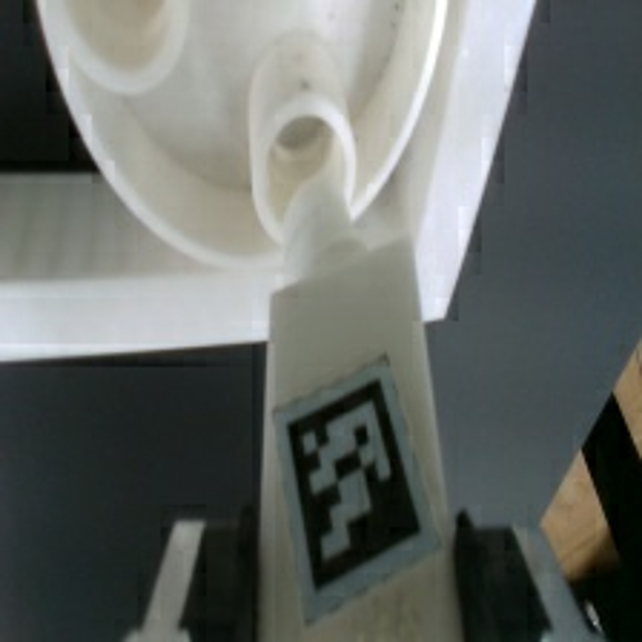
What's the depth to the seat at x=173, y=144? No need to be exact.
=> 15cm.
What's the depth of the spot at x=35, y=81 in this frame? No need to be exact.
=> 14cm.
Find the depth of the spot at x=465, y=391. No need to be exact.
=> 25cm.
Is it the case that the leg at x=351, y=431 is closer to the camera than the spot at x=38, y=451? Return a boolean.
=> True
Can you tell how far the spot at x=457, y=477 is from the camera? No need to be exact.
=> 29cm.
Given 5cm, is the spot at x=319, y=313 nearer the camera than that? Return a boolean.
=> False
